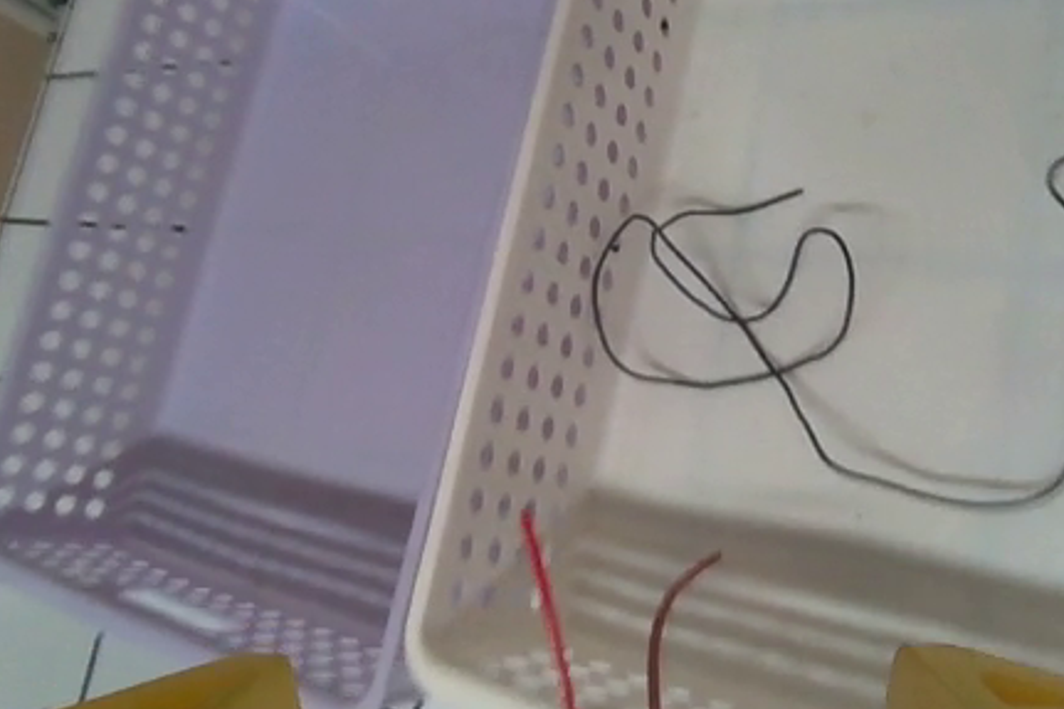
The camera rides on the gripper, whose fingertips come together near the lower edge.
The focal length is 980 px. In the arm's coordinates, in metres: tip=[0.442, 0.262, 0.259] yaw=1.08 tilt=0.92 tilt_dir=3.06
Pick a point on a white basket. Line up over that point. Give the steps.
White basket: pixel (596, 60)
Where the gripper would land: (966, 694)
Gap right in the image ≈ -0.083 m
Gap up in the image ≈ 0.213 m
Image right, in the arm's axes = (cos(yaw), sin(yaw)) = (cos(1.08), sin(1.08)) = (0.471, 0.882)
Image up, in the arm's axes = (-sin(yaw), cos(yaw)) = (-0.882, 0.471)
Move = gap right · image right + gap up · image up = -0.083 · (0.471, 0.882) + 0.213 · (-0.882, 0.471) = (-0.227, 0.027) m
New position = tip + move = (0.442, 0.262) + (-0.227, 0.027) = (0.215, 0.289) m
Distance to move = √((-0.227)² + 0.027²) = 0.229 m
Already lined up (within 0.02 m)? 0.229 ≥ 0.02, so no
